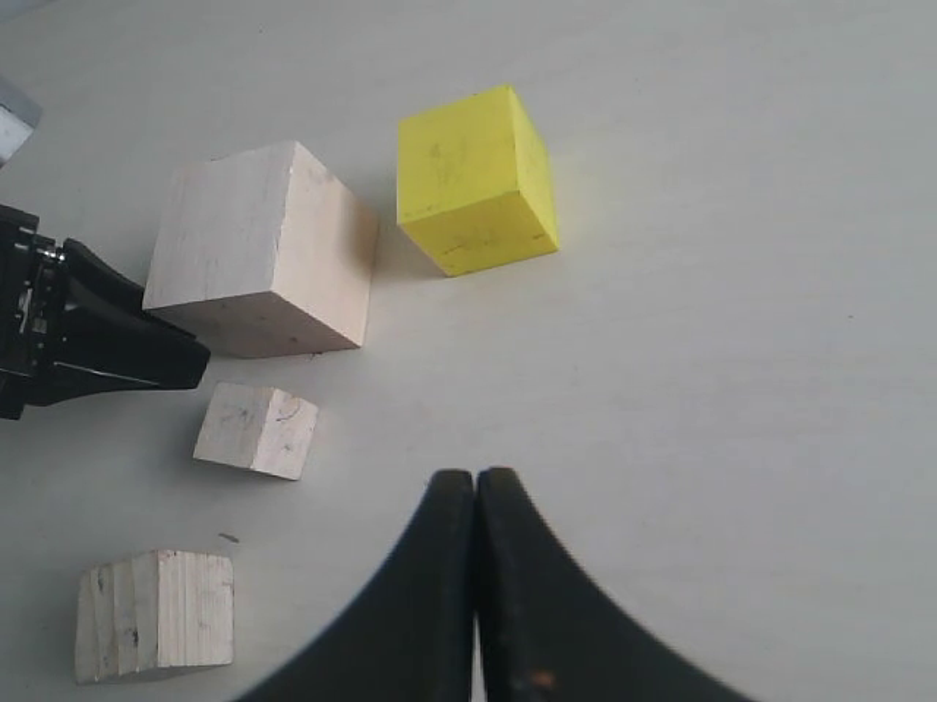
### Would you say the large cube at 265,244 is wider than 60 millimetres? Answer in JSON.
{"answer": true}

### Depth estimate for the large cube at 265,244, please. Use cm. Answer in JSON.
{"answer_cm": 33.2}

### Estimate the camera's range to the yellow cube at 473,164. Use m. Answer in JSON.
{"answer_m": 0.326}

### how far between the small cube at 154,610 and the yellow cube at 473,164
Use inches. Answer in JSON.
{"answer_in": 9.6}

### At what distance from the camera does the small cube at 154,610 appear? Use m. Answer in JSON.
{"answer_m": 0.322}

